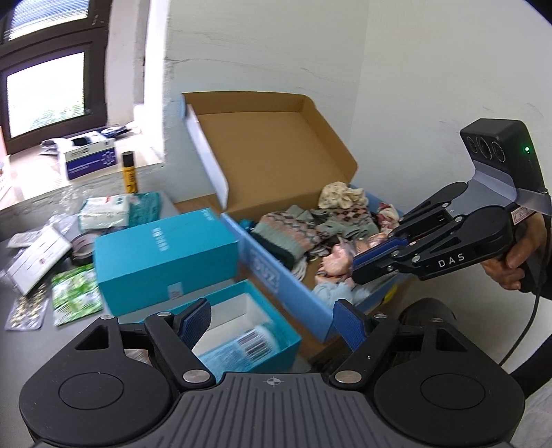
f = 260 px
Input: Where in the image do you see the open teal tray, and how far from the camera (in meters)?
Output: (280, 335), 0.207 m
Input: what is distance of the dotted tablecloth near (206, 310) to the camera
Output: Not in frame
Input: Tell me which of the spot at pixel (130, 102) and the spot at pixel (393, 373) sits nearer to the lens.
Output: The spot at pixel (393, 373)
